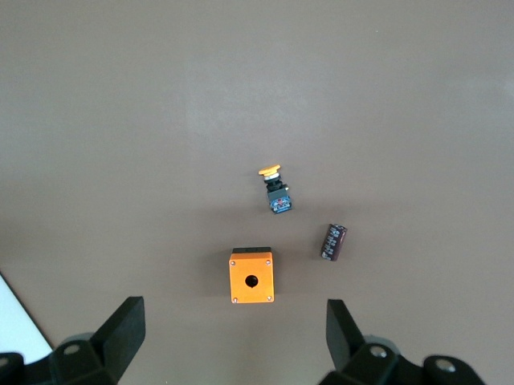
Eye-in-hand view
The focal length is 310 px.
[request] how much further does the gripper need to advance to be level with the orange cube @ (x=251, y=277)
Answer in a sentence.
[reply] The along-axis distance from the fingertips to the orange cube @ (x=251, y=277) works out to 35.6 cm.
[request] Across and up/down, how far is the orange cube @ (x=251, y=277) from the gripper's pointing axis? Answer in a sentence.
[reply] The in-plane displacement from the gripper axis to the orange cube @ (x=251, y=277) amounts to 0.2 cm right and 12.5 cm down.
